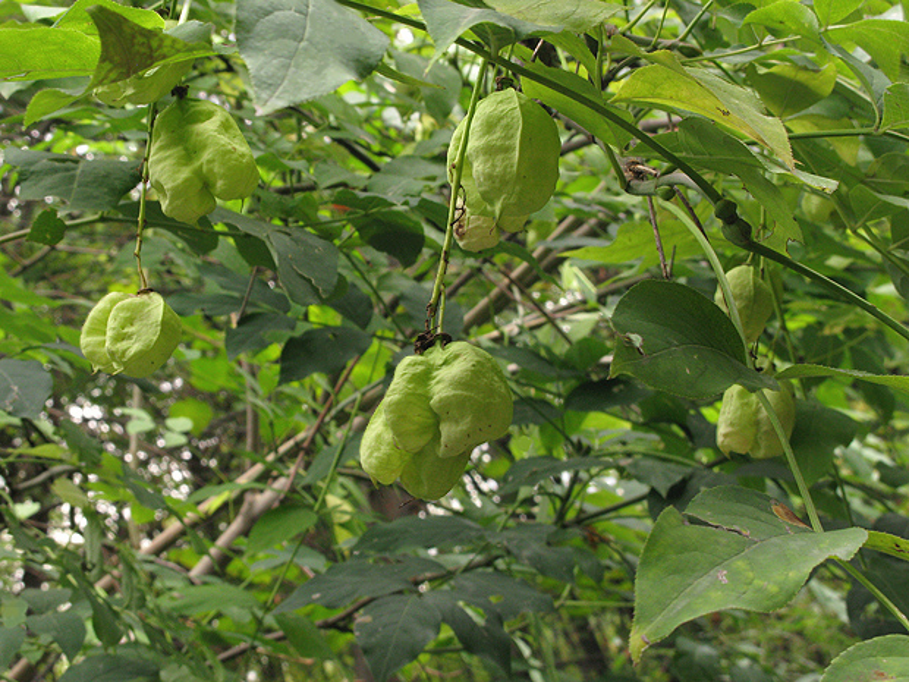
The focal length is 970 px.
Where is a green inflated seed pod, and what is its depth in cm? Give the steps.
Location: (436, 418)
Edge pixels: (380, 481), (490, 355)
Size in the image = sqrt((490 - 380)^2 + (481 - 355)^2) = 167 px
Physical size ≈ 4.5 cm
Distance = focal length * physical size / size in the image = 970 * 4.5 / 167 = 26.1 cm
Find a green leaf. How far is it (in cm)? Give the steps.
Location: (726, 562)
Edge pixels: (635, 594), (864, 530)
Size in the image = sqrt((864 - 635)^2 + (594 - 530)^2) = 238 px
Physical size ≈ 5.4 cm
Distance = focal length * physical size / size in the image = 970 * 5.4 / 238 = 22.0 cm
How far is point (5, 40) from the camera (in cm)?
24.4
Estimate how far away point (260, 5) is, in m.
0.21
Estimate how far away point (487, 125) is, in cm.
26.5
